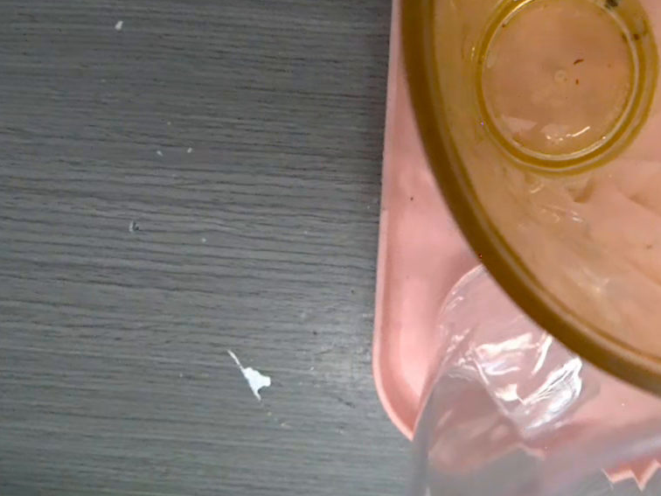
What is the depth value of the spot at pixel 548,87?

~0.186 m.

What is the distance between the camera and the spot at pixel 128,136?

~0.218 m.

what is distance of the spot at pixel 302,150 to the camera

~0.208 m.

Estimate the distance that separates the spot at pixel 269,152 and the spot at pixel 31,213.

~0.093 m.

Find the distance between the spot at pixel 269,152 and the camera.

~0.210 m.

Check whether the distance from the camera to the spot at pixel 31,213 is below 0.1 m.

No.

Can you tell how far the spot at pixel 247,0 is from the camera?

~0.201 m.

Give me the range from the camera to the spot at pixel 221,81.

~0.208 m.

